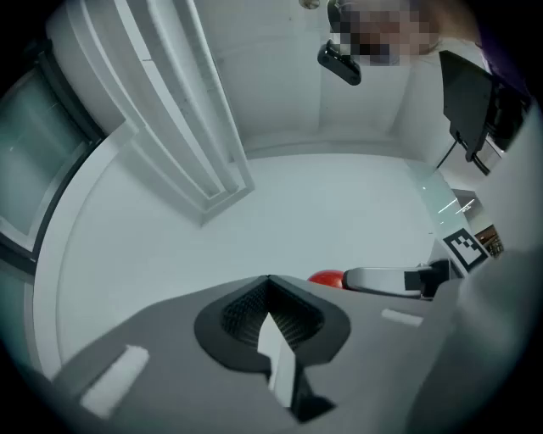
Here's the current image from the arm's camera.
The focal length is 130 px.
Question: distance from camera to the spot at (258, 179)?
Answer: 134.8 cm

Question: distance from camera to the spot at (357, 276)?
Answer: 10.5 cm

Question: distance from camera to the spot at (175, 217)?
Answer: 85.7 cm

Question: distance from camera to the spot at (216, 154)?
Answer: 90.5 cm

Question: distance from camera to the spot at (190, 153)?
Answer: 89.2 cm

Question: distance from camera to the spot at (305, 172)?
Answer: 125.7 cm

